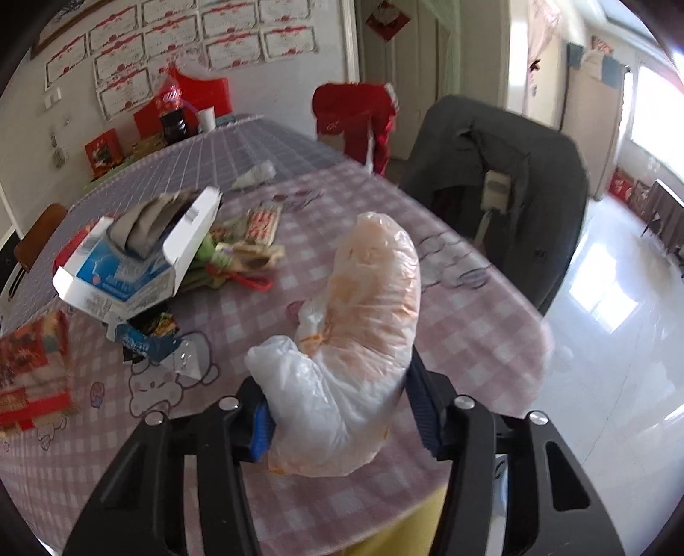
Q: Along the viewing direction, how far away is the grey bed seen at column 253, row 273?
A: No grey bed in view, so I can't say.
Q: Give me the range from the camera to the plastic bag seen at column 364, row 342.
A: 10.0 cm
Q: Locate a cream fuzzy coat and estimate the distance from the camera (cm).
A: I don't see the cream fuzzy coat anywhere in the frame.
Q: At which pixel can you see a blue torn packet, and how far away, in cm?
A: column 145, row 342, 14.2 cm
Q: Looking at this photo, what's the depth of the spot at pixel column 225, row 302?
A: 18.1 cm
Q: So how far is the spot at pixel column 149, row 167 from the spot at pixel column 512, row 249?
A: 99.2 cm
